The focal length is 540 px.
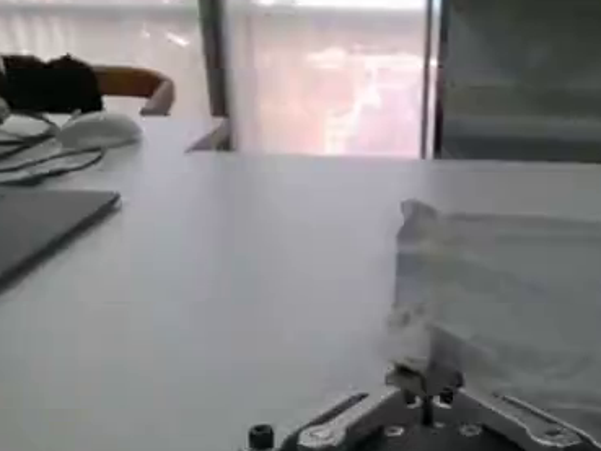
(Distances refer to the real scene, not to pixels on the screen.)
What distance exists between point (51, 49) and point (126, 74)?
36.3 centimetres

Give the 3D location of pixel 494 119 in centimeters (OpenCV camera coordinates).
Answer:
(43.8, -24.0, 116.9)

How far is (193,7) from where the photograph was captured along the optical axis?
1.826m

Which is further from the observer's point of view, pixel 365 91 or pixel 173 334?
pixel 365 91

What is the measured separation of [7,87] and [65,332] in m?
1.515

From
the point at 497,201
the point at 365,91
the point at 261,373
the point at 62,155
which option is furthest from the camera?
the point at 365,91

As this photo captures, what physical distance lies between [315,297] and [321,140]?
1.548 m

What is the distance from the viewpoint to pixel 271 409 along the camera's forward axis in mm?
274

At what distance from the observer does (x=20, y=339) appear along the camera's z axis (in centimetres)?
34.5

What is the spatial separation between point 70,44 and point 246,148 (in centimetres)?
65.8

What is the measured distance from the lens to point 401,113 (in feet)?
5.846

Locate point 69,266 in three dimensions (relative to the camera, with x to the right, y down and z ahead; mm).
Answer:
(-170, 31, 434)

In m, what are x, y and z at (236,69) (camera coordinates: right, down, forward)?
(-0.200, -0.518, 1.862)

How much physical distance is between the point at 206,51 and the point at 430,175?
4.607 feet

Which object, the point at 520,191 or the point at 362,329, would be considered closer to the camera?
the point at 362,329

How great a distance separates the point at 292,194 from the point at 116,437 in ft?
1.119

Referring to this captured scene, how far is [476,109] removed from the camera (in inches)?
48.86

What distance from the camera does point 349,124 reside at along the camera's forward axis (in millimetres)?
1840

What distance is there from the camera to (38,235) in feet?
1.502

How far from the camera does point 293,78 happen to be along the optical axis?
182.9 cm

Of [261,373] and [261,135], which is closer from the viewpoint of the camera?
[261,373]

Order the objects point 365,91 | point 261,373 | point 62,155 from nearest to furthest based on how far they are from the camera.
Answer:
point 261,373, point 62,155, point 365,91

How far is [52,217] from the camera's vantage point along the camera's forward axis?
1.619 feet
